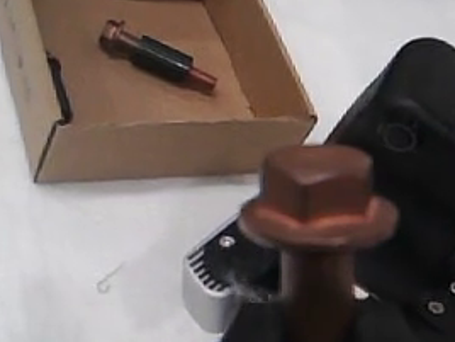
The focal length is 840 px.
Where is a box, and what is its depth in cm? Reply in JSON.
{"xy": [111, 142], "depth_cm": 40.8}
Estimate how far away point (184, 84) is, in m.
0.502
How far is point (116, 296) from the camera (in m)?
0.397
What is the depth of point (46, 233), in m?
0.402
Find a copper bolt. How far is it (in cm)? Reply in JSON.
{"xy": [318, 210], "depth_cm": 10.0}
